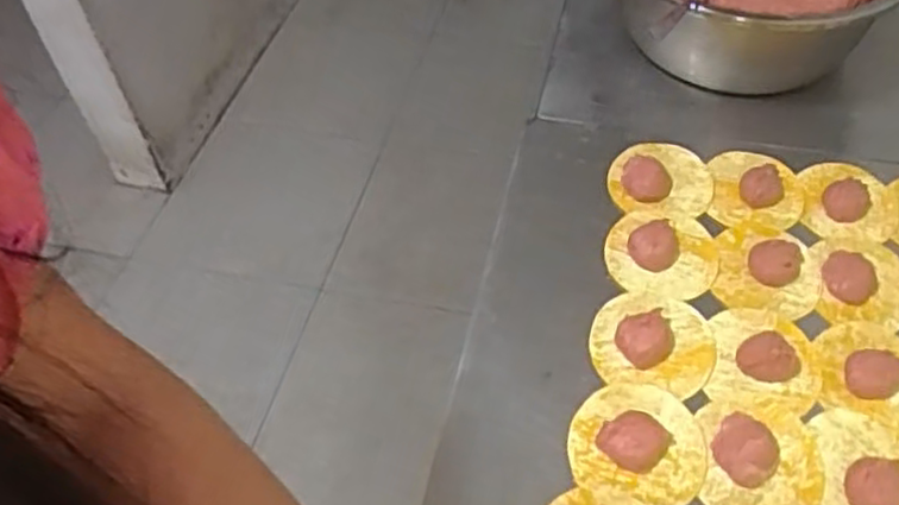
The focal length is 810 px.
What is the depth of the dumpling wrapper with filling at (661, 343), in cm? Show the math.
Endpoints: (588, 347), (716, 347)
Actual size ≈ 8.7 cm
Size in pixels = 716 - 588 = 128 px
Distance from the camera = focal length × actual size / size in pixels = 810 × 8.7 / 128 = 55.1 cm
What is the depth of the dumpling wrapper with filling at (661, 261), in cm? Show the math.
Endpoints: (603, 256), (717, 256)
Actual size ≈ 8.5 cm
Size in pixels = 717 - 603 = 114 px
Distance from the camera = focal length × actual size / size in pixels = 810 × 8.5 / 114 = 60.4 cm
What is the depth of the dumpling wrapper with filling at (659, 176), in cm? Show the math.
Endpoints: (606, 180), (713, 180)
Actual size ≈ 8.6 cm
Size in pixels = 713 - 606 = 107 px
Distance from the camera = focal length × actual size / size in pixels = 810 × 8.6 / 107 = 65.1 cm
